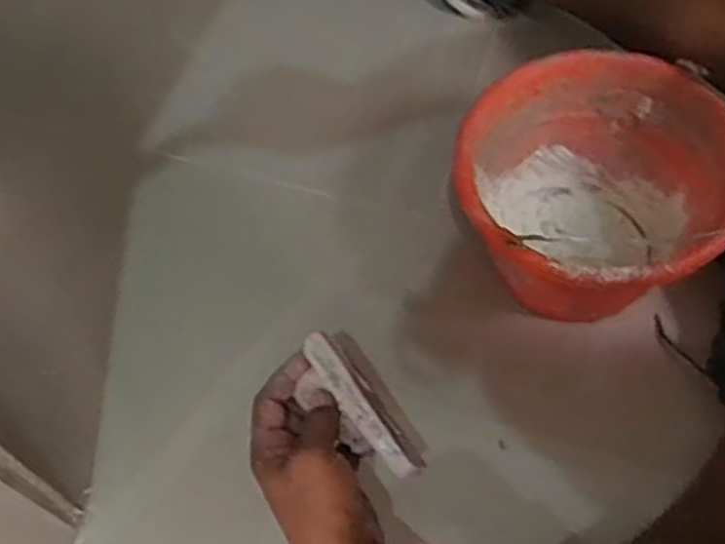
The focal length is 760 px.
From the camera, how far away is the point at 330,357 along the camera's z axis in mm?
547

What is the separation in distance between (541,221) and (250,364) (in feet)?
1.088

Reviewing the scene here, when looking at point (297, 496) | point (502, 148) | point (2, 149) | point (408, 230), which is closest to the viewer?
point (297, 496)

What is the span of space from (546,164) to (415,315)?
8.11 inches

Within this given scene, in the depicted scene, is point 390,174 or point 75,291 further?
point 75,291

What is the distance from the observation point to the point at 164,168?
33.34 inches

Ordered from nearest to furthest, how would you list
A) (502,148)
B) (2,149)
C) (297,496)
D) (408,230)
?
(297,496)
(502,148)
(408,230)
(2,149)

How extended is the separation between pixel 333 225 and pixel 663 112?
33.9 cm

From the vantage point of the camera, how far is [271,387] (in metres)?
0.564

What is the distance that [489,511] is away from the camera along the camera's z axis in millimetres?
1148

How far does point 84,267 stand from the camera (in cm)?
105.8

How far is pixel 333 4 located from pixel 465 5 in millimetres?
172

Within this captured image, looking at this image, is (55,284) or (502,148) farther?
(55,284)

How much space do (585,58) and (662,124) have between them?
99 millimetres

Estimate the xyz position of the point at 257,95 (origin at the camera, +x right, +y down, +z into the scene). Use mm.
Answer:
(-132, -223, 955)

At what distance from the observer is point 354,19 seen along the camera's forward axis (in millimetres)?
1009

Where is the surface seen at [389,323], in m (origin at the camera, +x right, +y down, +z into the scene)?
(0.027, 0.052, 0.775)

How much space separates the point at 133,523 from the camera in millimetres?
662

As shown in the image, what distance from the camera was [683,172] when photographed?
2.368ft

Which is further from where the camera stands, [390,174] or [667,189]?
[390,174]

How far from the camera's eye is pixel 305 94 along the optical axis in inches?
37.42

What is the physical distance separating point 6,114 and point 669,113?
2.759 ft

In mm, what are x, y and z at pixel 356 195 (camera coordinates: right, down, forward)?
(-7, -83, 830)
